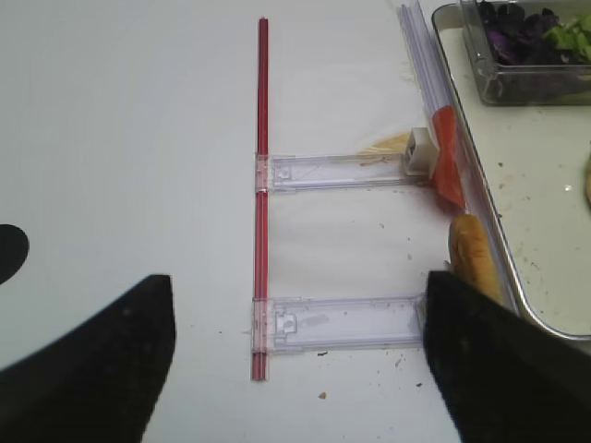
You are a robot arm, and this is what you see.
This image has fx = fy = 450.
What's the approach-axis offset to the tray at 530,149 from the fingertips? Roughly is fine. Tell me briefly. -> 29 centimetres in the pointing direction.
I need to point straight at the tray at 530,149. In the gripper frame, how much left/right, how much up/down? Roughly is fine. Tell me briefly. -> Go 21 centimetres right and 4 centimetres down.
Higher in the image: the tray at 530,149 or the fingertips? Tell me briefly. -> The tray at 530,149 is higher in the image.
